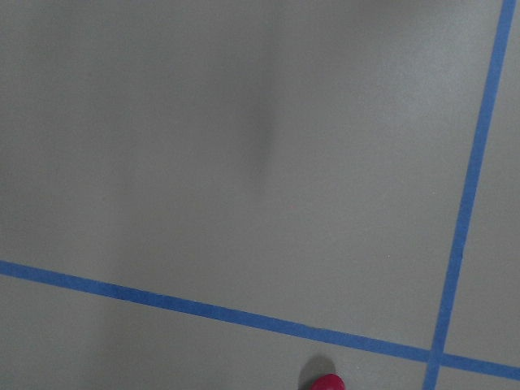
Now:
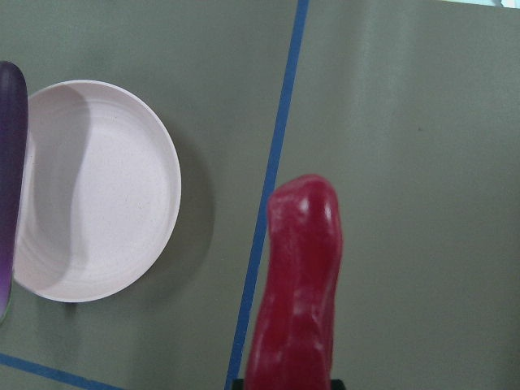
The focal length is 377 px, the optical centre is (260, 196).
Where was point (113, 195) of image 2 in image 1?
out of view
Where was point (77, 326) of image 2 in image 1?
out of view
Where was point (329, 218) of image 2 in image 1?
moved
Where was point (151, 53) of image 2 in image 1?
out of view
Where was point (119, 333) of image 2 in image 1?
out of view
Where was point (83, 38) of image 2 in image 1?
out of view
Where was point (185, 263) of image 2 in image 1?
out of view
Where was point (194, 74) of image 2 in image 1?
out of view
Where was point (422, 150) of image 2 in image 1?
out of view
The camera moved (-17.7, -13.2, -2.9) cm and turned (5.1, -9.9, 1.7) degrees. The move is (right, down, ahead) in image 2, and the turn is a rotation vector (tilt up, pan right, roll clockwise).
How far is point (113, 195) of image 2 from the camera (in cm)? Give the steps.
In image 1: out of view, so can't triangulate
Estimated depth ≈ 35.7 cm
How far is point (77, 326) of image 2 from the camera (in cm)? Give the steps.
In image 1: out of view, so can't triangulate
Estimated depth ≈ 36.0 cm
